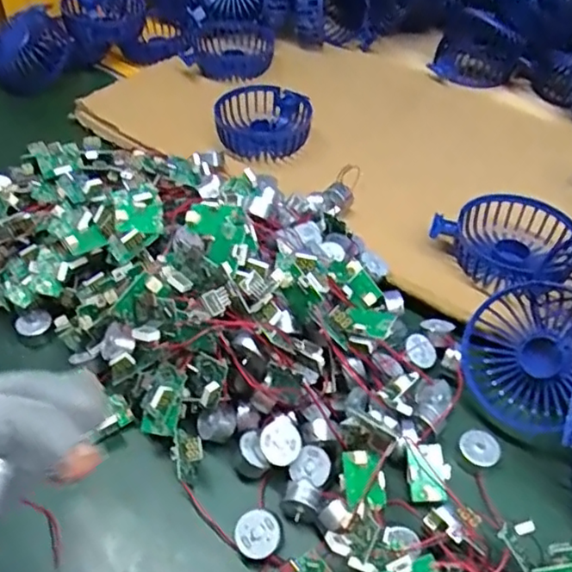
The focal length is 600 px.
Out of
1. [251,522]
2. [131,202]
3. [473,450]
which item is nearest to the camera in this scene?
[251,522]

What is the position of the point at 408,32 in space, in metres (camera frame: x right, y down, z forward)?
(0.151, -0.312, 0.739)

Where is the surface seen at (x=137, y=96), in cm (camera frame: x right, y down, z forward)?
(-16.0, -20.4, 64.8)

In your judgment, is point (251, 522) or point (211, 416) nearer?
point (251, 522)

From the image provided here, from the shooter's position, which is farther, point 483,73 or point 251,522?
point 483,73

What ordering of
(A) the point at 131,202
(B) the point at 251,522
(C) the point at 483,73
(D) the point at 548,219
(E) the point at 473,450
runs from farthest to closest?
(C) the point at 483,73
(D) the point at 548,219
(A) the point at 131,202
(E) the point at 473,450
(B) the point at 251,522

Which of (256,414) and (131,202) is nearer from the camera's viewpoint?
(256,414)

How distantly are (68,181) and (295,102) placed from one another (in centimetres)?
25.0

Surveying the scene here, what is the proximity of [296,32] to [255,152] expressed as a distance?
0.224 metres

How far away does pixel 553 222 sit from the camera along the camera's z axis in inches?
18.13

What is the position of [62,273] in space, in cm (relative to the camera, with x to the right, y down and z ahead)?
(-15.0, -0.8, 40.3)

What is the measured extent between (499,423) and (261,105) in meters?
0.373

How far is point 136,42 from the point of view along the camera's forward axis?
0.695 metres

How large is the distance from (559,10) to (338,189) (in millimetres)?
383

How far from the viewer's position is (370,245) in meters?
0.481

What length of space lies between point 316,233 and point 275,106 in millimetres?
212

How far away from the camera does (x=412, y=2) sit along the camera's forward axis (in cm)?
71.2

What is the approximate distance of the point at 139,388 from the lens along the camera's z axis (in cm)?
34.5

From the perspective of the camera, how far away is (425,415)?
1.167 ft

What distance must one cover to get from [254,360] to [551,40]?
0.548m

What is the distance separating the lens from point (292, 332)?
346 mm

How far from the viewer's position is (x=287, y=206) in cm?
45.1

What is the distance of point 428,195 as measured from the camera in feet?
1.706
